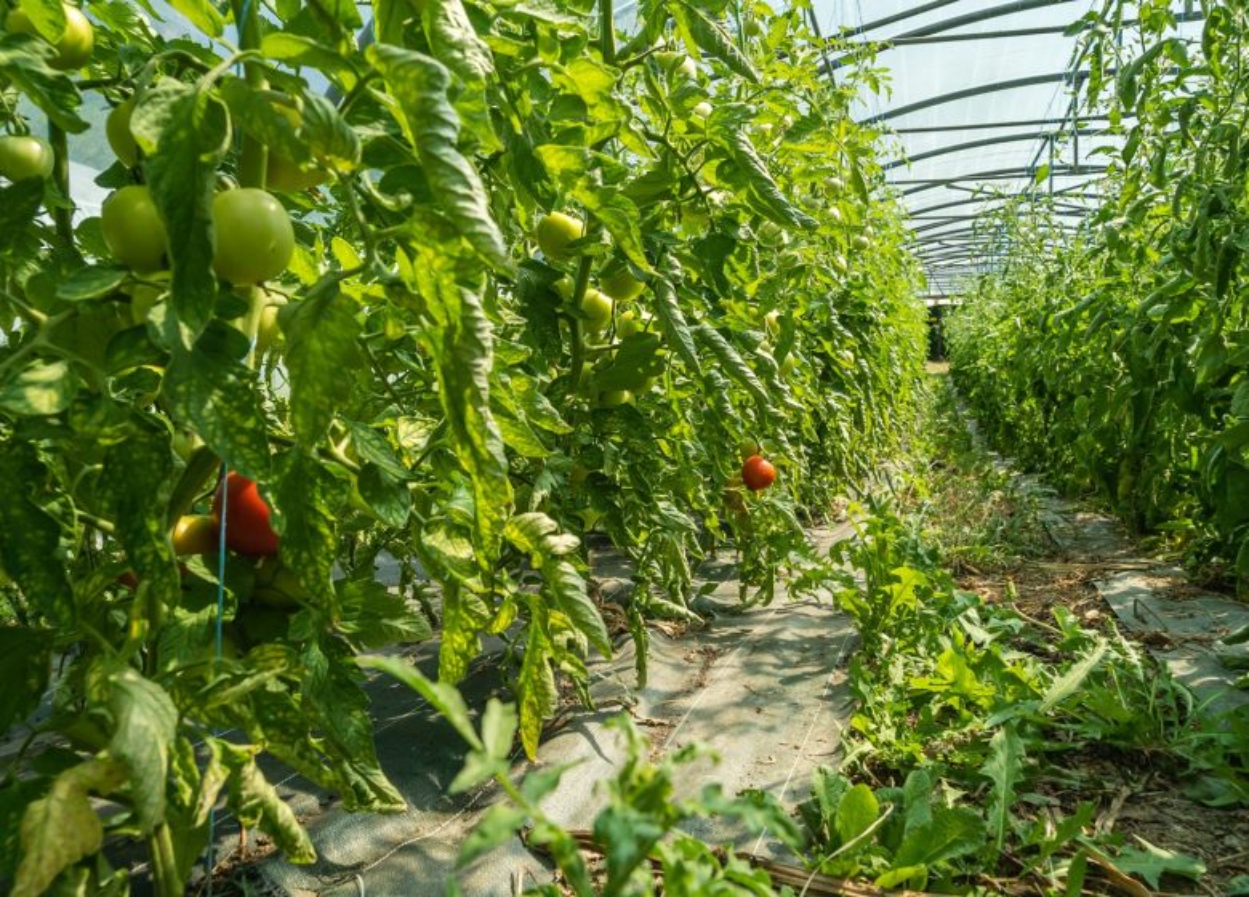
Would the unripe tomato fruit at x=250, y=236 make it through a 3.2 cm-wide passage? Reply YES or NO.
NO
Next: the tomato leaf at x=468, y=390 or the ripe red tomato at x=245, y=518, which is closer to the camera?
It looks like the tomato leaf is nearer.
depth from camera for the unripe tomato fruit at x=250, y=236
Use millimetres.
I'd say 711 mm.
